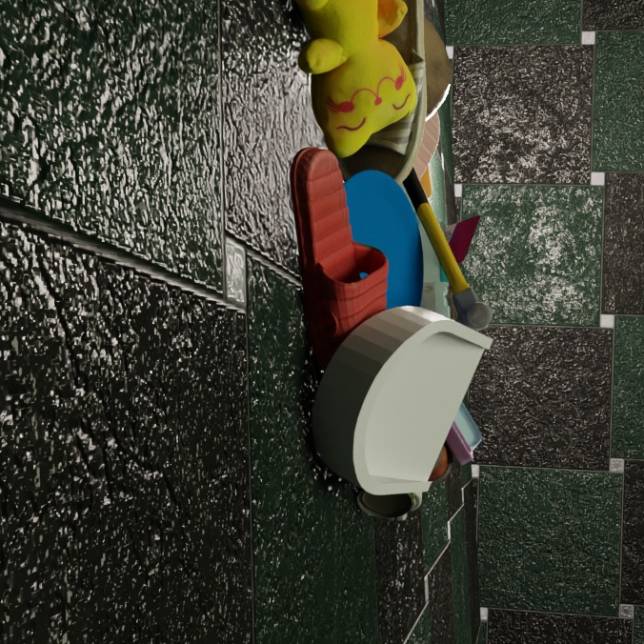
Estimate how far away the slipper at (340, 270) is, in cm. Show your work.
Edges: (302, 149), (326, 367)
True size parallel to the image plane ≈ 21.1 cm
Size in pixels = √((326 − 302)² + (367 − 149)²) = 219 px
Focal length ≈ 870 px
Depth = focal length × true size / size in pixels = 870 × 21.1 / 219 = 83.8 cm
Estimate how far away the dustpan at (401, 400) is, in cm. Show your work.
Edges: (428, 310), (352, 483)
True size parallel to the image plane ≈ 19.4 cm
Size in pixels = √((428 − 352)² + (483 − 310)²) = 189 px
Depth = focal length × true size / size in pixels = 870 × 19.4 / 189 = 89.3 cm
